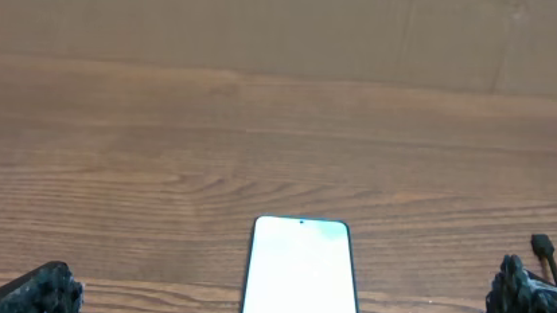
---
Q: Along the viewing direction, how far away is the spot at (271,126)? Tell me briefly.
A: Roughly 49.1 cm.
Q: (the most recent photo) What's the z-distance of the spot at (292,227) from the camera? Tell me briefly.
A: Maybe 34.3 cm.
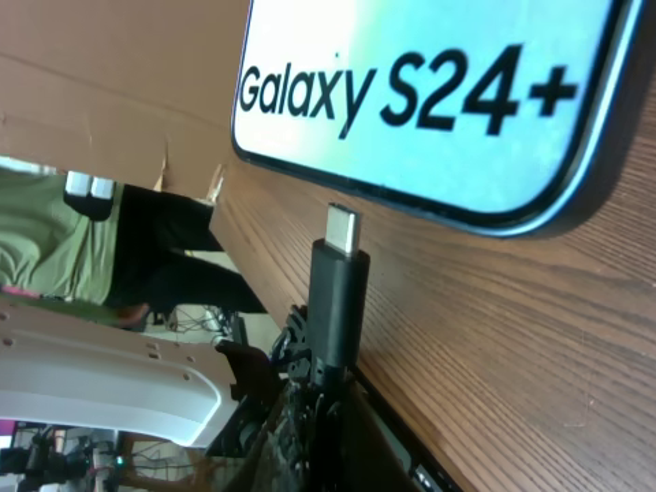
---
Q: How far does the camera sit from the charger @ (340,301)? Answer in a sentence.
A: Its depth is about 8.3 cm.
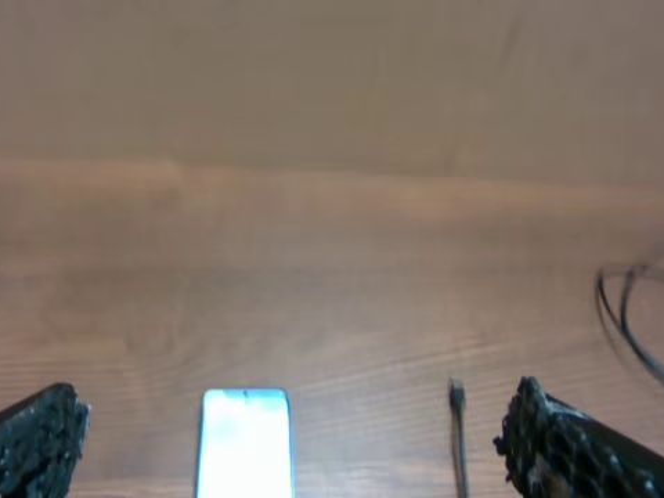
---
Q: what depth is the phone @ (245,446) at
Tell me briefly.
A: About 36.2 cm from the camera.
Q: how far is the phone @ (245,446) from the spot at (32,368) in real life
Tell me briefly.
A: About 19.9 cm.
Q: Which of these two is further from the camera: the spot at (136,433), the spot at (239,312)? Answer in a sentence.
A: It would be the spot at (239,312).
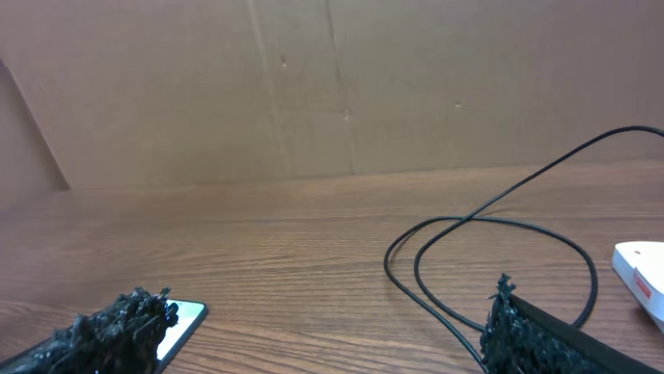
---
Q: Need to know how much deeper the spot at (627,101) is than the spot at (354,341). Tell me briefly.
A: 17.6 cm, approximately.
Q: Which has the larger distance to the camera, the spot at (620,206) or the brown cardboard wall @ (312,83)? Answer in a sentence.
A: It would be the brown cardboard wall @ (312,83).
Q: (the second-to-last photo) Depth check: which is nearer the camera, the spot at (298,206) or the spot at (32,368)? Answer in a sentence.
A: The spot at (32,368) is closer to the camera.
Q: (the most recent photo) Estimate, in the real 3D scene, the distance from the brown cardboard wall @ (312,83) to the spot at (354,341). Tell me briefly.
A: 44.7 cm or so.
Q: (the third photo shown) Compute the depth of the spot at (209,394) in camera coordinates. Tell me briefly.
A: Close to 38.5 cm.
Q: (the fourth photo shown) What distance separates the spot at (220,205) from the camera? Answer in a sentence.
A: I'd say 64.7 cm.
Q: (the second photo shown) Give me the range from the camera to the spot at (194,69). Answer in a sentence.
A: Its depth is about 75.4 cm.
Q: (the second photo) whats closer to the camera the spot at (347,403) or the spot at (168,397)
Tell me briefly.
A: The spot at (347,403).
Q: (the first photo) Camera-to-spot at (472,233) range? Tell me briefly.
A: Somewhere near 36.6 cm.
